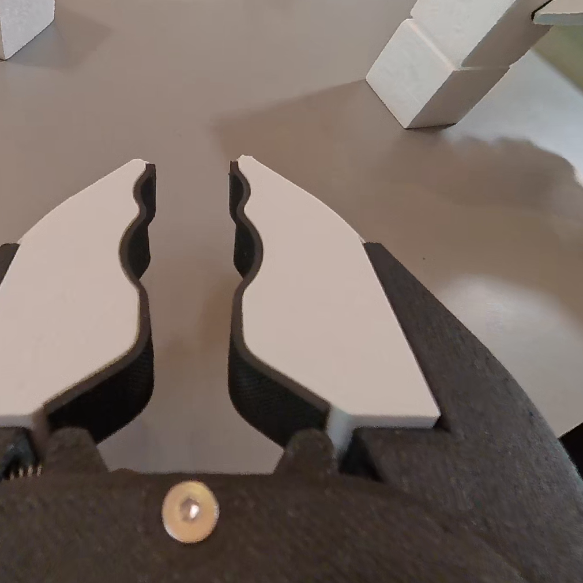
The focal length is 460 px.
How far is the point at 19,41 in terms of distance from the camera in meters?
0.201

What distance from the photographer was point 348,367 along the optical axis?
0.077 m

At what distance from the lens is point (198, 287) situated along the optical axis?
19.3 cm

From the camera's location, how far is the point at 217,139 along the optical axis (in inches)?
9.21

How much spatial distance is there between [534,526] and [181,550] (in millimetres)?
40

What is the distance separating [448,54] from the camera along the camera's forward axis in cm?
26.0

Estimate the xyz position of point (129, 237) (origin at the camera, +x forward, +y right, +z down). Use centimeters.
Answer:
(9.0, -3.4, -1.1)

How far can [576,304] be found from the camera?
27.9 centimetres

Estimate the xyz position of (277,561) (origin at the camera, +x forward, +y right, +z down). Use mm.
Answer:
(54, -3, 26)

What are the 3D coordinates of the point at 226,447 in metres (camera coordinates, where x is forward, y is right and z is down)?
(0.172, -0.025, 0.051)

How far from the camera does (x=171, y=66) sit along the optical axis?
0.246 meters

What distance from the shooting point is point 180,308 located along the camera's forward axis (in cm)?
18.5

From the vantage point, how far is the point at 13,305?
0.074m
